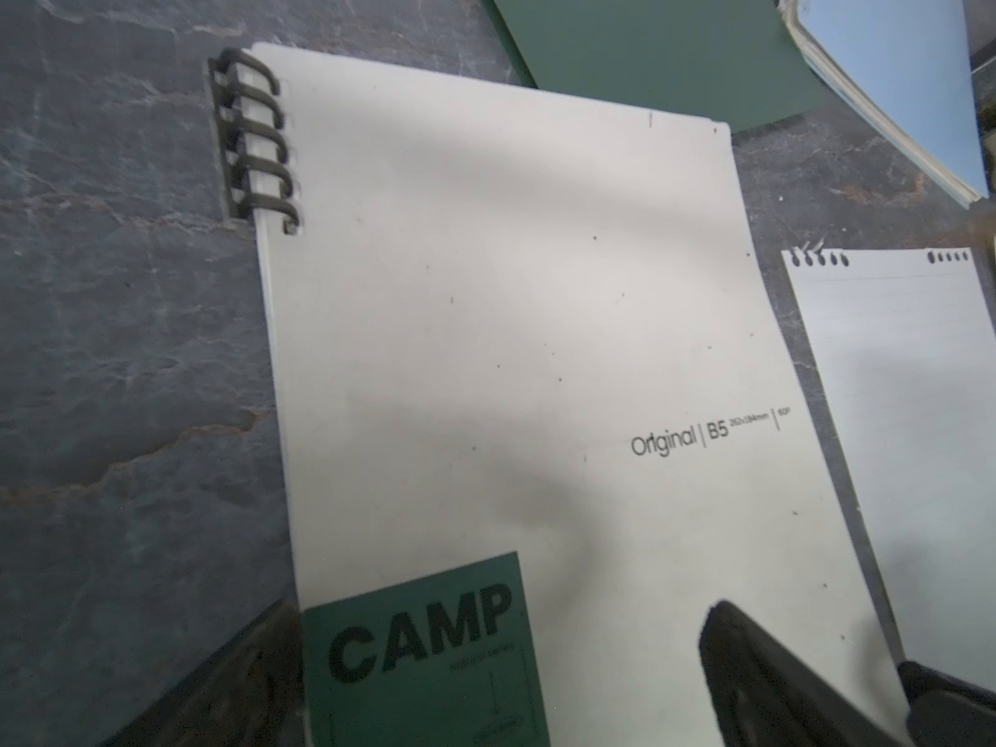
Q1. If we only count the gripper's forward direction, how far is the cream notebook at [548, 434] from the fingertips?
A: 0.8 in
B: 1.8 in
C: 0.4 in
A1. B

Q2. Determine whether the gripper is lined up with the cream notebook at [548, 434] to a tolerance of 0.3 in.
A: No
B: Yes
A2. A

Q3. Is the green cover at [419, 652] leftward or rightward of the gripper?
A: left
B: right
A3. A

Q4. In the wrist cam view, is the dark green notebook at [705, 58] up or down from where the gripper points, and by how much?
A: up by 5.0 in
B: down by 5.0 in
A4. A

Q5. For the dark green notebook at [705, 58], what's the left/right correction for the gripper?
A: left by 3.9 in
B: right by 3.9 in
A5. B

